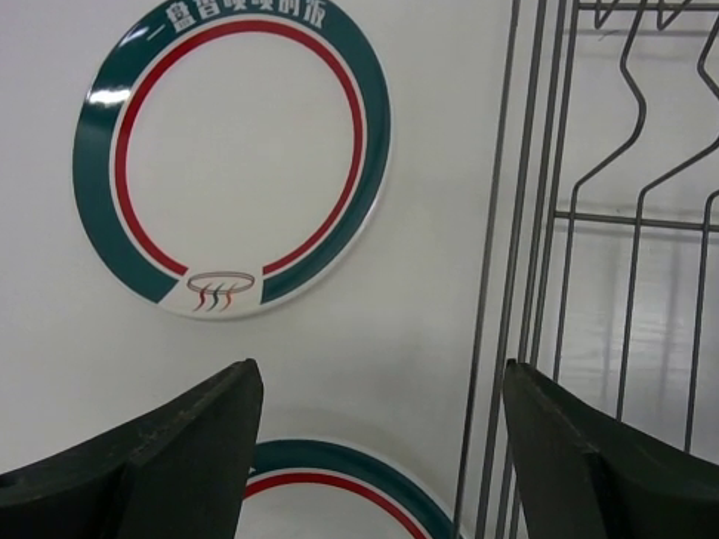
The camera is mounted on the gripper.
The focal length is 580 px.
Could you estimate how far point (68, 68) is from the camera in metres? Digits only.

0.407

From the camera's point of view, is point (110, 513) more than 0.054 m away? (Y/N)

Y

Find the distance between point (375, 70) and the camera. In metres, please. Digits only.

0.328

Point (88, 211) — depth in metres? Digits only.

0.363

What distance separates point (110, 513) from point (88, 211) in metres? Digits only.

0.324

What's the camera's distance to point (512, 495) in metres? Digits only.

0.281

